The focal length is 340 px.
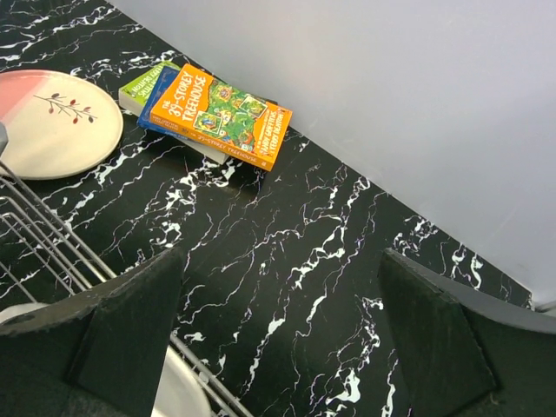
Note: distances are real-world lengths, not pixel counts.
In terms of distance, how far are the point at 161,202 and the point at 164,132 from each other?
0.372ft

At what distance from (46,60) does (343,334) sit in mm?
641

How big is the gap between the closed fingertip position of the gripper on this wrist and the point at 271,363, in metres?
0.316

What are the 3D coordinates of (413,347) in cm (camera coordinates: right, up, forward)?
(4.3, -4.3, 10.8)

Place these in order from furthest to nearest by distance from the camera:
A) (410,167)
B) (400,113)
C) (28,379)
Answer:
(410,167) → (400,113) → (28,379)

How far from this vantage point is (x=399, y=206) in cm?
64.2

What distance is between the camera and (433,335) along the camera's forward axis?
9.5 cm

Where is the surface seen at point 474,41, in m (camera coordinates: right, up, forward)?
(0.246, 0.218, 0.428)

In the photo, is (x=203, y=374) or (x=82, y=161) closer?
(x=203, y=374)

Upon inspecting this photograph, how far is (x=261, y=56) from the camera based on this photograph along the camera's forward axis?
598 millimetres

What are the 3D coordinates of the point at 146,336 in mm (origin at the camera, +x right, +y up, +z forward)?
(-44, -41, 110)

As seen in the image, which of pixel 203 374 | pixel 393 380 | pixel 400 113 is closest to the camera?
pixel 203 374

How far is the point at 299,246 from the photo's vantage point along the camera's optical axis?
0.522 m

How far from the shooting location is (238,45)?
1.993 feet

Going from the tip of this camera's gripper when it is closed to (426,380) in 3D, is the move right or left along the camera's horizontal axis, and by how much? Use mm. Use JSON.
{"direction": "right", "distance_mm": 45}

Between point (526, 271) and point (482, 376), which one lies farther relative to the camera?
point (526, 271)

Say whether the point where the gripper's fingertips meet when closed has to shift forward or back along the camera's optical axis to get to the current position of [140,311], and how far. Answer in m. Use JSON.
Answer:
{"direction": "back", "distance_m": 0.043}

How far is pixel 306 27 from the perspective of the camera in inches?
20.65

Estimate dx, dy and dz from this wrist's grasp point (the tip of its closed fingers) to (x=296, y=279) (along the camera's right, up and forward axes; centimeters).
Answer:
(2.4, -7.7, 34.1)

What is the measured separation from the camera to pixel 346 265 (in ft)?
1.740

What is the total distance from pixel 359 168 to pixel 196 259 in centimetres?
35.7

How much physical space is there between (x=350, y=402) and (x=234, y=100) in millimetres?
478

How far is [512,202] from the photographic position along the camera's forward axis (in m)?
0.542

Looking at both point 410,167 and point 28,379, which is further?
point 410,167

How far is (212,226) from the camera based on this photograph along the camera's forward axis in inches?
19.40

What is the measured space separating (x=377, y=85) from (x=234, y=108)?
22.9 centimetres
